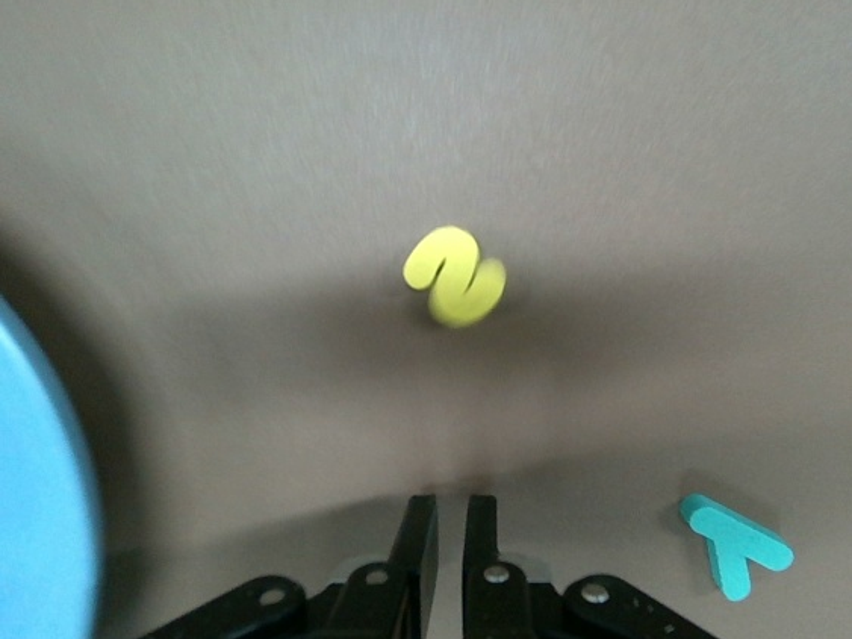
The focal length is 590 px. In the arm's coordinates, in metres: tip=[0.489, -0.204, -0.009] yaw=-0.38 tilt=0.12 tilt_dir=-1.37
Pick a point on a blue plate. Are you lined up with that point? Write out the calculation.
Blue plate: pixel (49, 503)
Going straight down, the gripper lands at: (452, 526)
Offset right in the image ≈ -0.095 m
Offset up in the image ≈ 0.022 m
Image right, in the arm's axes = (cos(yaw), sin(yaw)) = (cos(-0.38), sin(-0.38)) = (0.929, -0.371)
Image up, in the arm's axes = (-sin(yaw), cos(yaw)) = (0.371, 0.929)
Move = offset right * image right + offset up * image up = -0.095 * (0.929, -0.371) + 0.022 * (0.371, 0.929) = (-0.080, 0.056) m
New position = tip + move = (0.489, -0.204) + (-0.080, 0.056) = (0.409, -0.148) m
Distance to move = sqrt((-0.080)^2 + 0.056^2) = 0.098 m
Lined up (within 0.02 m)? 0.098 >= 0.02, so no
